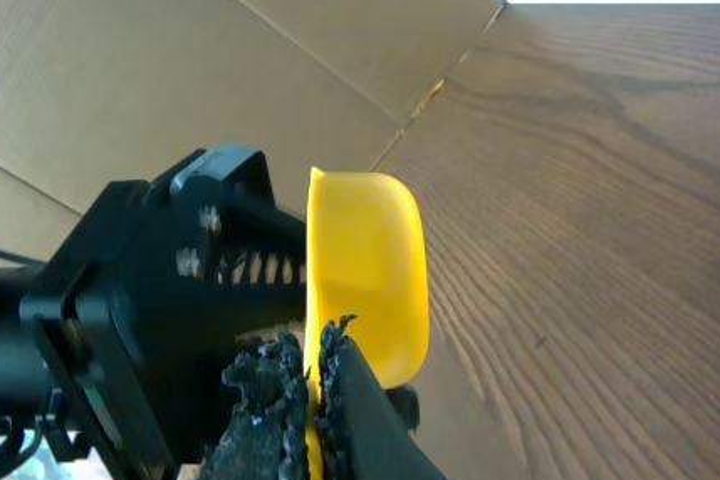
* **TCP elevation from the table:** 26.2 centimetres
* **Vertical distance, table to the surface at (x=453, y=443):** 0.0 centimetres
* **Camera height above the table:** 30.7 centimetres
